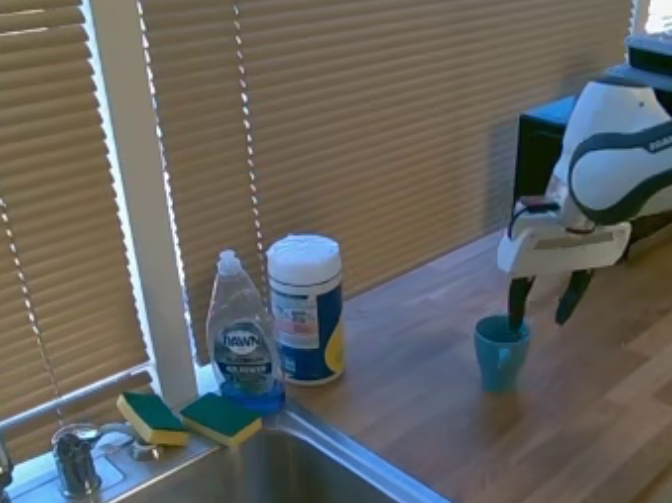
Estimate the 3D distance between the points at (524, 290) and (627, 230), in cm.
16.1
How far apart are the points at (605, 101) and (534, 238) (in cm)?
17.9
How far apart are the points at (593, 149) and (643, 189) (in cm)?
6.9
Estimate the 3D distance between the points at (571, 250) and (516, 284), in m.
0.083
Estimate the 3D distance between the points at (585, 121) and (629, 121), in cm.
4.9
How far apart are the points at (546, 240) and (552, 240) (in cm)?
1.0
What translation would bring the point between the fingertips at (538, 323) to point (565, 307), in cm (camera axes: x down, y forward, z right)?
-2.2, 0.4, 4.0
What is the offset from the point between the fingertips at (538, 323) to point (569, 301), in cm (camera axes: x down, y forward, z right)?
-3.0, -0.4, 4.3
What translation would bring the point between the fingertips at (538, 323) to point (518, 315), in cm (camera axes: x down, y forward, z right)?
-1.0, -4.6, -3.6
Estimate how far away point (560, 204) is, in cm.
99.4
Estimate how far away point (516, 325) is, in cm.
109.0
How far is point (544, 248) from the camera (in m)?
1.016
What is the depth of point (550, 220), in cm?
100.5
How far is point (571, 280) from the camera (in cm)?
111.1
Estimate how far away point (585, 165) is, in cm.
85.3
